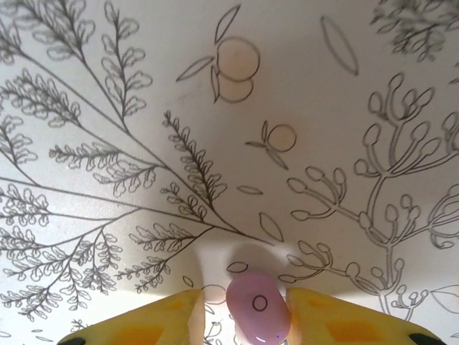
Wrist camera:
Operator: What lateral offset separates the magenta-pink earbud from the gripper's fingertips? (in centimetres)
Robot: Right 0.4 centimeters.
